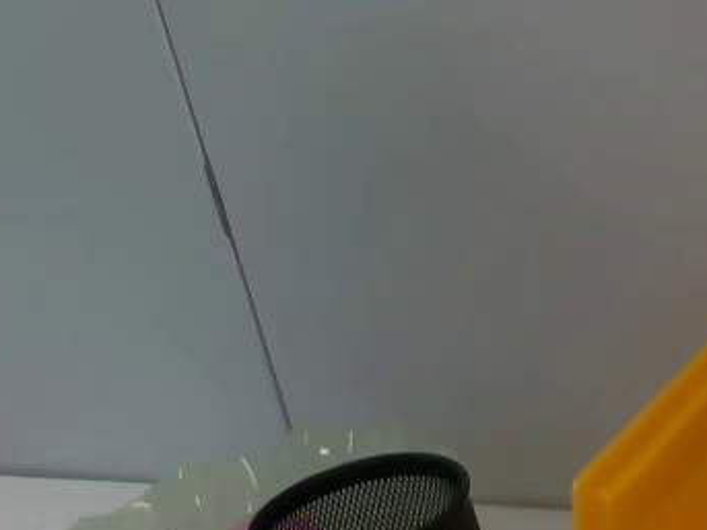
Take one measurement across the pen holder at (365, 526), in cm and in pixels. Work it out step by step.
Real span ≈ 8.4 cm
Edge pixels: (256, 514), (475, 514)
Apparent span = 475 - 256 = 219 px
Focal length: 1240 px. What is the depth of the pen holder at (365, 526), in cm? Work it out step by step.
Distance = focal length * real span / apparent span = 1240 * 8.4 / 219 = 47.6 cm
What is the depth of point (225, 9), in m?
0.711
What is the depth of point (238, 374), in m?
0.779
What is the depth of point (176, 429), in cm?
83.6
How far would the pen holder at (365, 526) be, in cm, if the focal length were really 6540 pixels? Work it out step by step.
Distance = focal length * real span / apparent span = 6540 * 8.4 / 219 = 250.8 cm
